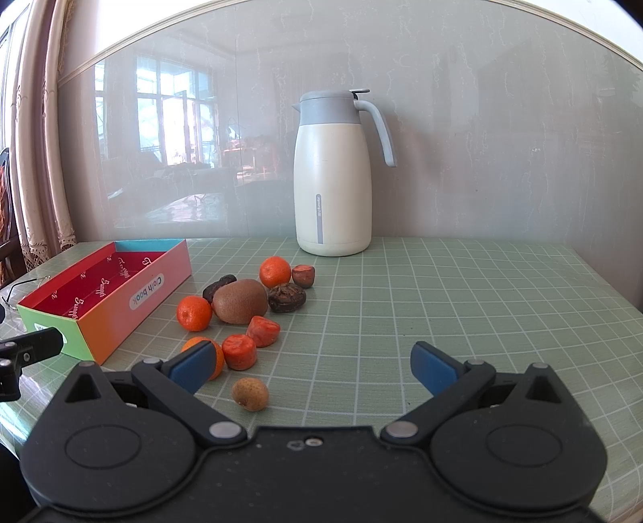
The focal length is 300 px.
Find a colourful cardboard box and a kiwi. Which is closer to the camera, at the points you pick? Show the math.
Colourful cardboard box: at (117, 273), depth ~ 44.1 cm
Kiwi: at (240, 300), depth ~ 29.2 cm
Depths: 29.2 < 44.1
Closer: kiwi
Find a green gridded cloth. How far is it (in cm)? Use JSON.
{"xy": [512, 305], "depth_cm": 30.4}
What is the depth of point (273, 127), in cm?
52.1
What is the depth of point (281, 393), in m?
0.219
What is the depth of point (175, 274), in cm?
38.5
